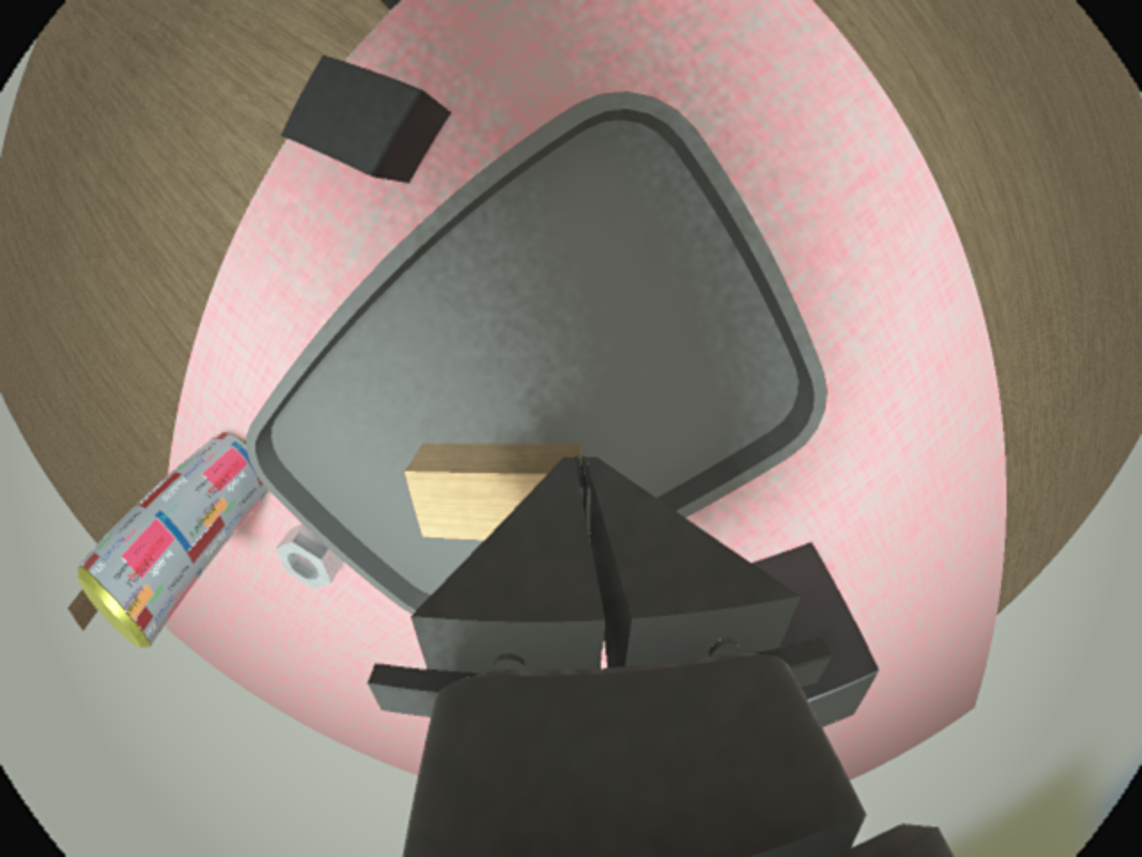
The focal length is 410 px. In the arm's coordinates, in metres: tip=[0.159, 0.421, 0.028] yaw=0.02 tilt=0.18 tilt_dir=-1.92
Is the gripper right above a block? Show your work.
Block: at (475, 484)
Spot straight below the gripper: (579, 428)
Error right in the picture ~ -0.043 m
Error up in the picture ~ -0.015 m
Picture right, in the arm's axes = (cos(yaw), sin(yaw)) = (cos(0.02), sin(0.02)) = (1.000, 0.020)
Picture up, in the arm's axes = (-sin(yaw), cos(yaw)) = (-0.020, 1.000)
Move = error right * picture right + error up * picture up = -0.043 * (1.000, 0.020) + (-0.015) * (-0.020, 1.000) = (-0.043, -0.016) m
Goal = tip + move = (0.159, 0.421) + (-0.043, -0.016) = (0.116, 0.405) m
Distance to move = sqrt((-0.043)**2 + (-0.016)**2) = 0.046 m
Lined up (within 0.02 m)? 0.046 >= 0.02, so no
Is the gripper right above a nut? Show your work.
Nut: at (314, 552)
Spot straight below the gripper: (579, 428)
Error right in the picture ~ -0.160 m
Error up in the picture ~ -0.084 m
Picture right, in the arm's axes = (cos(yaw), sin(yaw)) = (cos(0.02), sin(0.02)) = (1.000, 0.020)
Picture up, in the arm's axes = (-sin(yaw), cos(yaw)) = (-0.020, 1.000)
Move = error right * picture right + error up * picture up = -0.160 * (1.000, 0.020) + (-0.084) * (-0.020, 1.000) = (-0.158, -0.087) m
Goal = tip + move = (0.159, 0.421) + (-0.158, -0.087) = (0.001, 0.334) m
Distance to move = sqrt((-0.158)**2 + (-0.087)**2) = 0.180 m
Lined up (within 0.02 m)? 0.180 >= 0.02, so no
